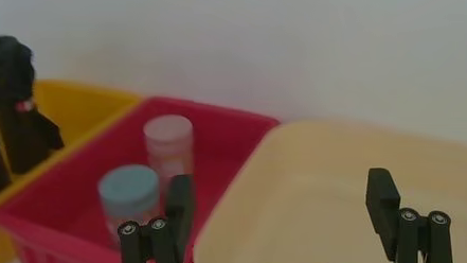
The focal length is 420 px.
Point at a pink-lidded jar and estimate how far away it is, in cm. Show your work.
Pixel: (168, 134)
Opposite edges: (148, 158), (192, 150)
Apparent size = √((192 − 148)² + (158 − 150)²) = 45 px
Physical size ≈ 4.6 cm
Depth = focal length × physical size ÷ apparent size = 420 × 4.6 ÷ 45 = 42.9 cm
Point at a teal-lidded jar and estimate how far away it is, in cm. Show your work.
Pixel: (130, 188)
Opposite edges: (102, 208), (159, 193)
Apparent size = √((159 − 102)² + (208 − 193)²) = 59 px
Physical size ≈ 4.7 cm
Depth = focal length × physical size ÷ apparent size = 420 × 4.7 ÷ 59 = 33.5 cm
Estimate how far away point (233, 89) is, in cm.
50.5
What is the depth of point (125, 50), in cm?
54.0
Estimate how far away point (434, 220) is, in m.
0.144
